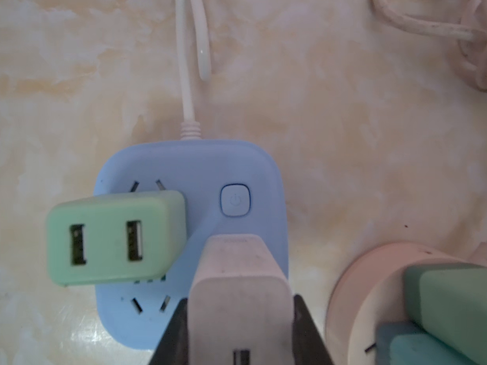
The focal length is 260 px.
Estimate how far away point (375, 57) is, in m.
0.171
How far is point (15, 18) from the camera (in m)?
0.154
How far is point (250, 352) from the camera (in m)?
0.077
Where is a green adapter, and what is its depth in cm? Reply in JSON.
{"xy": [111, 238], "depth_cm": 8.3}
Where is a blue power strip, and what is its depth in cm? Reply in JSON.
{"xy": [255, 168], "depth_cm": 13.3}
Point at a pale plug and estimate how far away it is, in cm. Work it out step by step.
Position in the image: (238, 278)
Endpoints: (187, 316), (293, 316)
Size in pixels = 293 - 187 = 106 px
Physical size ≈ 3.1 cm
Depth = focal length × physical size / size in pixels = 260 × 3.1 / 106 = 7.6 cm
